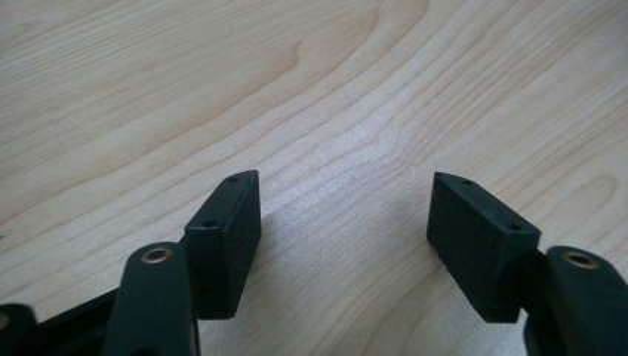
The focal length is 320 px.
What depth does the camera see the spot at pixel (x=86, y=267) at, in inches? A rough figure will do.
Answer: That's 4 inches.
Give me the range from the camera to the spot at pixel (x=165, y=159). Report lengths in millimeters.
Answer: 122 millimeters, roughly.
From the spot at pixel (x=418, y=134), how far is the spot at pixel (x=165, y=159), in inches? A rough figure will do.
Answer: Looks like 4 inches.
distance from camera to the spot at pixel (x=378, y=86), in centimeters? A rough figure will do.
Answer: 14 centimeters from the camera.
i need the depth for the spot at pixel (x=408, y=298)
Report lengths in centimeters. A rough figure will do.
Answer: Somewhere near 10 centimeters.
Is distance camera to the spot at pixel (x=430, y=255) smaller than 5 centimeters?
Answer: no
